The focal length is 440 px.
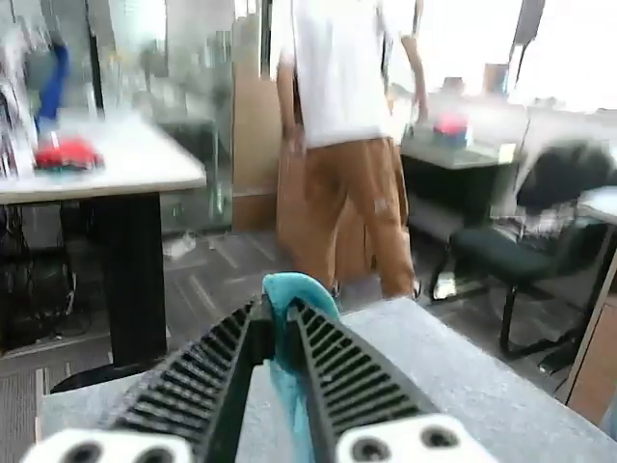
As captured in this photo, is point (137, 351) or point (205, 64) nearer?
point (137, 351)

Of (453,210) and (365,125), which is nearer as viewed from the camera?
(365,125)

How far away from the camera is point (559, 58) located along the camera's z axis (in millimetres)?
2154

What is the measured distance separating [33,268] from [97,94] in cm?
81.1

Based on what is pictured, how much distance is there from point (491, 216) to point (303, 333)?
2.331 metres

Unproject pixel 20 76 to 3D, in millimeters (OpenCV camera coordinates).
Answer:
(-833, -449, 1321)

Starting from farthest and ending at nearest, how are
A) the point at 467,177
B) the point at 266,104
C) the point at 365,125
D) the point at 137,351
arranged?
the point at 266,104 > the point at 467,177 > the point at 365,125 > the point at 137,351

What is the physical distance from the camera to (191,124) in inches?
93.60

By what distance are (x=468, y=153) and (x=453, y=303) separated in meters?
0.745

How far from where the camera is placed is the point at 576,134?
212.4 centimetres

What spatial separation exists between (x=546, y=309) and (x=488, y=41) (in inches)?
58.74

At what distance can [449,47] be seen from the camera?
2.721 m

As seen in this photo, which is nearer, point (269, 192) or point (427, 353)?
point (427, 353)

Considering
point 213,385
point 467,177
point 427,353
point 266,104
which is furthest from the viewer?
point 266,104

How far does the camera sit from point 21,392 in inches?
57.24

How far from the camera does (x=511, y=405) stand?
0.592 m

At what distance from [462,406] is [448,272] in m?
1.946

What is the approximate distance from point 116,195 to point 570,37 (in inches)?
85.17

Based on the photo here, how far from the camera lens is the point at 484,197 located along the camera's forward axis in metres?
2.194

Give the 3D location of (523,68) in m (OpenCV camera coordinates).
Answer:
(1.189, -0.831, 2.318)

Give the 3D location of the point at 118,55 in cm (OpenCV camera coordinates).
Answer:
(-85.1, -80.7, 208.8)

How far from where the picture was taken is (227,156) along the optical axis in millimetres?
2518

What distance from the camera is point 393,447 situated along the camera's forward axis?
7.1 centimetres
